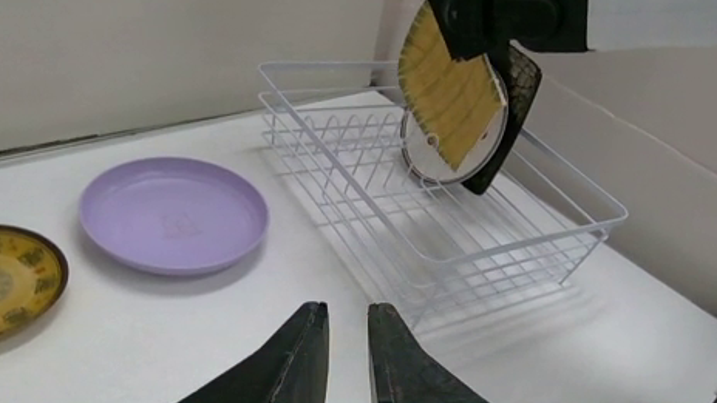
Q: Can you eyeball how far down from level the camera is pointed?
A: 33 deg.
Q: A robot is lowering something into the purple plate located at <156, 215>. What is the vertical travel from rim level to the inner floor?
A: 16 mm.
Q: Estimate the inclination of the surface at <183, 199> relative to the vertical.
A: 89 deg.
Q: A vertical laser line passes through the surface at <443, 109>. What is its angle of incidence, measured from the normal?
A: 80 deg.
